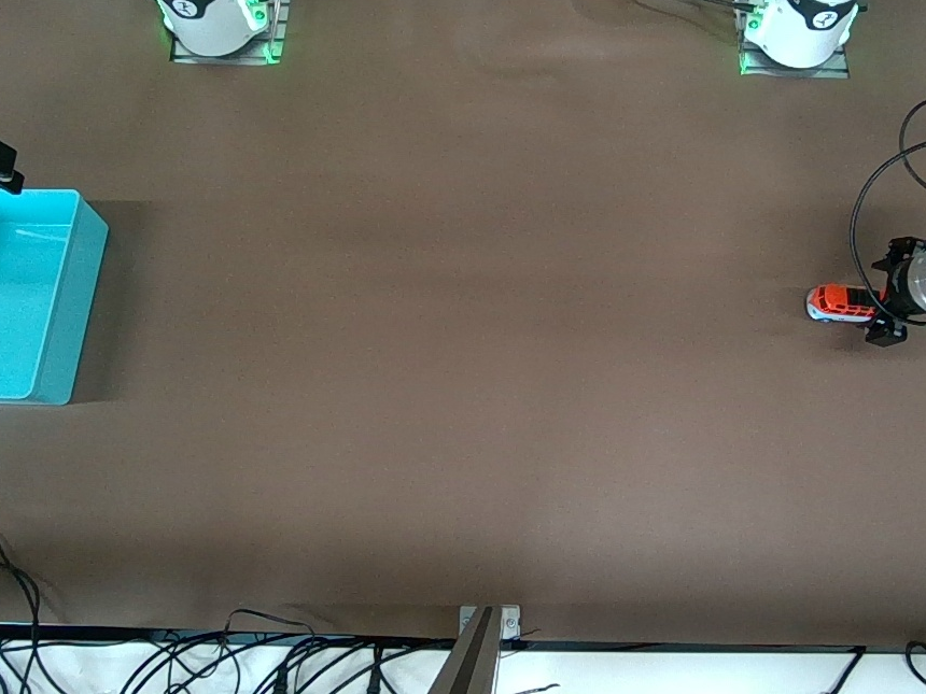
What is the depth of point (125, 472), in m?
1.024
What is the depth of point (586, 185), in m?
1.171
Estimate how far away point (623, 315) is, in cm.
110.0
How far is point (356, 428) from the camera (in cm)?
104.2
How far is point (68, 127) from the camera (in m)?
1.213
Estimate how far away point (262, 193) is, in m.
1.168
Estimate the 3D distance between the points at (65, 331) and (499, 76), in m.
0.804
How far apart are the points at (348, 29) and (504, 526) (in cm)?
90.4
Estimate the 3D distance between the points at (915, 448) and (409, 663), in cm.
79.0
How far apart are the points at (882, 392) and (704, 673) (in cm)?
48.8
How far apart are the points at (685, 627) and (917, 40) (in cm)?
109.0
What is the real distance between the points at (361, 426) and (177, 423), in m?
0.275
